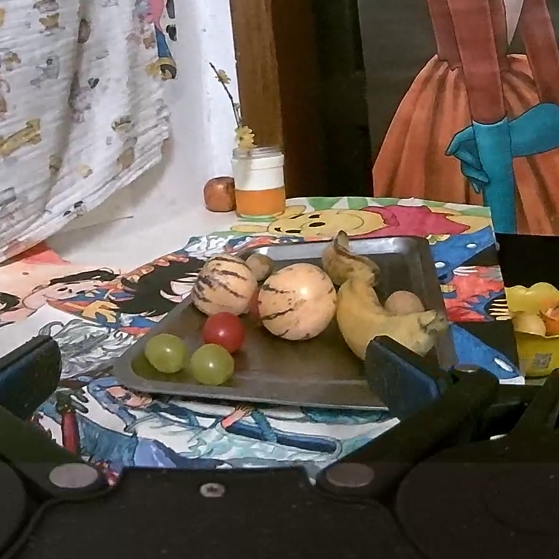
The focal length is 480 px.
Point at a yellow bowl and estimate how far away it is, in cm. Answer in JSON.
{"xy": [541, 353], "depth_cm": 56.5}
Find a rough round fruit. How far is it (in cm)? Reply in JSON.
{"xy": [296, 297], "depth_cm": 29.9}
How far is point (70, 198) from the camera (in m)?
0.59
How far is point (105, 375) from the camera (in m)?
0.29
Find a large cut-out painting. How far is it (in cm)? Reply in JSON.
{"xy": [507, 40], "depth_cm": 70.7}
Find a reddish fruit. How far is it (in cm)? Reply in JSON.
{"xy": [223, 328], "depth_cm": 30.7}
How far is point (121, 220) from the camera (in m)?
0.69
